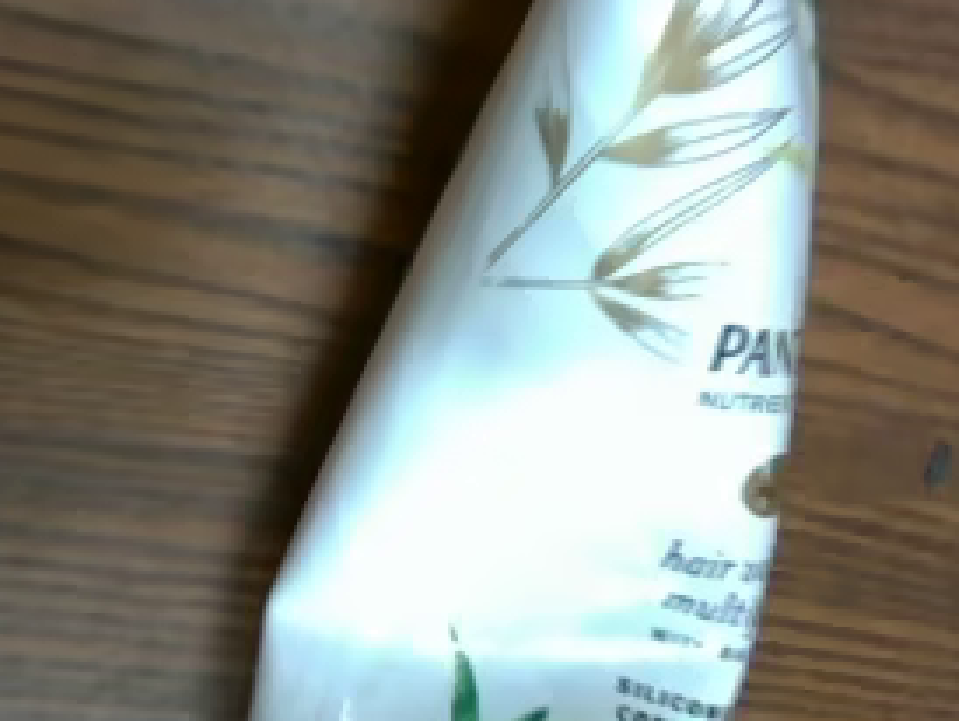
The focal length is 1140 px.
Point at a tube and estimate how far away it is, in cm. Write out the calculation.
Pixel: (519, 593)
Endpoints: (355, 405), (771, 551)
Size in the image = √((771 − 355)² + (551 − 405)²) = 441 px
Physical size ≈ 5.3 cm
Distance = focal length × physical size / size in the image = 1140 × 5.3 / 441 = 13.7 cm
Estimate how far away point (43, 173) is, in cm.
15.6
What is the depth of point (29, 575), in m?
0.17
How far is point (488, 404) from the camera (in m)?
0.13
